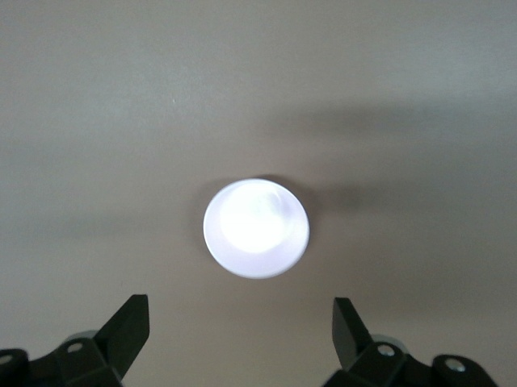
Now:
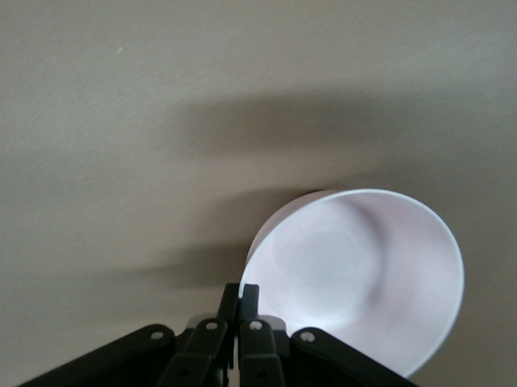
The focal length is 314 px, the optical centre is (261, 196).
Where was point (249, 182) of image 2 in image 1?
[228, 166]
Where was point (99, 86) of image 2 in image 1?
[163, 117]
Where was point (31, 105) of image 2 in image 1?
[132, 124]
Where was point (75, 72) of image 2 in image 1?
[153, 111]
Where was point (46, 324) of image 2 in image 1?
[127, 229]
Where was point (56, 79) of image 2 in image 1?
[144, 113]
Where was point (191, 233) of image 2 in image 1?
[199, 189]
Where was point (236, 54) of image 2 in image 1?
[225, 106]
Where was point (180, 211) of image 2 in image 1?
[195, 178]
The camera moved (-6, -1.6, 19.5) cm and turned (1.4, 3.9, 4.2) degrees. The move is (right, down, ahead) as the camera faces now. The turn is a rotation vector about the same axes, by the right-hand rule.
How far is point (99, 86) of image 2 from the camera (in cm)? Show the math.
Same point in image 1: (163, 117)
Lens distortion: small
Without the rotation = (163, 117) rotated by (-1.4, -3.9, -4.2) degrees = (134, 132)
Disparity in y = 132 - 86 = 46 px
Pixels from centre = 132 - 196 = -64 px
Depth = (focal length * move down - pixels from centre * move ahead) / disparity = (314 * (-1.6) - (-64) * 19.5) / 46 = (-502.4 - (-1248)) / 46 = 745.6 / 46 = 16.2 cm
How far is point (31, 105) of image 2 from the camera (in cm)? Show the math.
Same point in image 1: (132, 124)
Lens distortion: small
Without the rotation = (132, 124) rotated by (-1.4, -3.9, -4.2) degrees = (102, 141)
Disparity in x = 102 - 31 = 71 px
Pixels from centre = 102 - 261 = -159 px
Depth = (focal length * move right - pixels from centre * move ahead) / disparity = (314 * (-6) - (-159) * 19.5) / 71 = (-1884 - (-3100.5)) / 71 = 1216.5 / 71 = 17.1 cm
